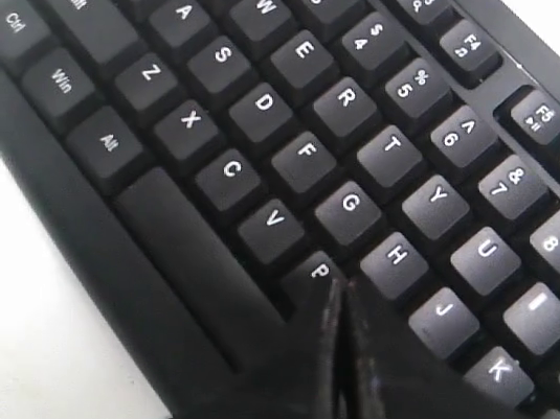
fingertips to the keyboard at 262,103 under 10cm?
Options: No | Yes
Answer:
Yes
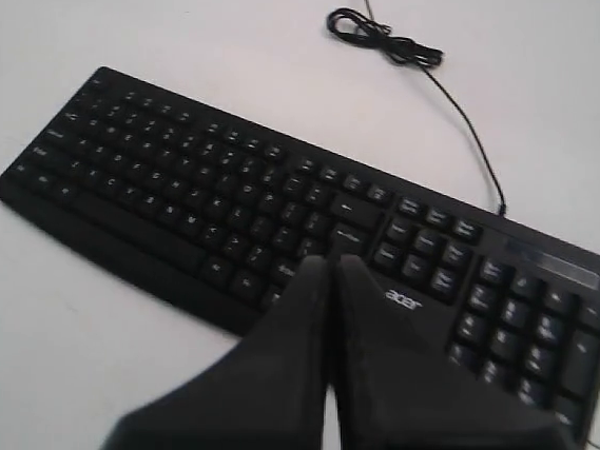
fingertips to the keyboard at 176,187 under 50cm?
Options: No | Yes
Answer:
Yes
